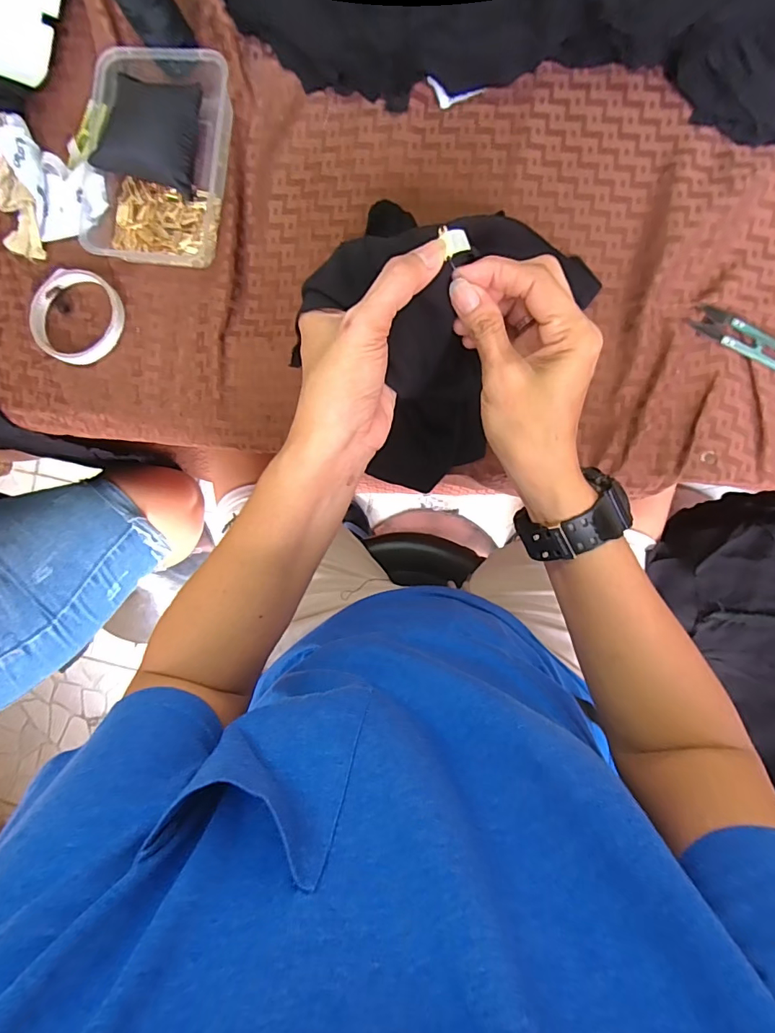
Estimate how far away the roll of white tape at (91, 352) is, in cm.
43.7
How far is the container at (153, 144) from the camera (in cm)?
41.7
